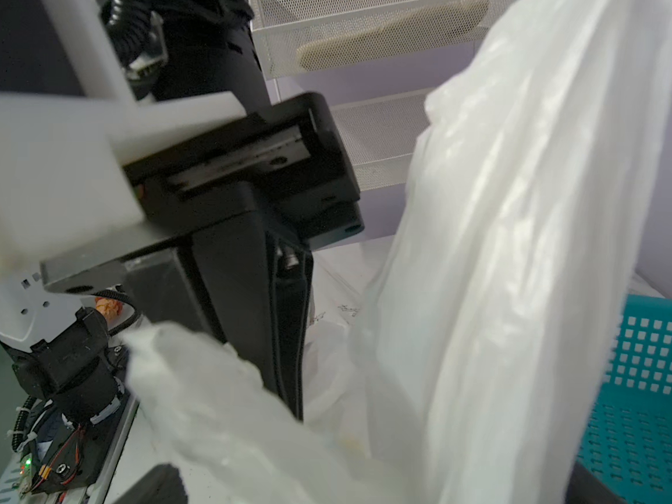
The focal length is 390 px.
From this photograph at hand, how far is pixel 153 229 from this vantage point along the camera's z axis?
120 millimetres

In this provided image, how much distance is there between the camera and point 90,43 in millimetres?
69

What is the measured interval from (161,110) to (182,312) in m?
0.058

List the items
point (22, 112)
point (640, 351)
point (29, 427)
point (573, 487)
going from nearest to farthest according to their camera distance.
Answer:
point (22, 112) → point (573, 487) → point (640, 351) → point (29, 427)

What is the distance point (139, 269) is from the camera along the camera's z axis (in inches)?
4.71

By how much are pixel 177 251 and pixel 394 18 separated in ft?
1.461

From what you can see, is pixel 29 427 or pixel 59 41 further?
pixel 29 427

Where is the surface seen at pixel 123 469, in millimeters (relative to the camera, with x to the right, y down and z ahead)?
(-234, 227, 448)

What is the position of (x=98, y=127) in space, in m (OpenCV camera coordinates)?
(-0.039, -0.019, 0.067)

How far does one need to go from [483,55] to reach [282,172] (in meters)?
0.079

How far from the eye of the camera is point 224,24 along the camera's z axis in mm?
149

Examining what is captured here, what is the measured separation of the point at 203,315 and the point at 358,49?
17.83 inches

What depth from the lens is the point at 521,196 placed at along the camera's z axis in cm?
6.0

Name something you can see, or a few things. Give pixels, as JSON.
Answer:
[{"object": "shorter twisted strip", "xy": [217, 402]}]

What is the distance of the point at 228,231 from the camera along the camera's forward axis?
0.117 m

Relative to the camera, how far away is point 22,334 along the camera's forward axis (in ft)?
1.322

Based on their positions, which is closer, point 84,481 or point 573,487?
point 573,487

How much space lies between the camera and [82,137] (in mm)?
63
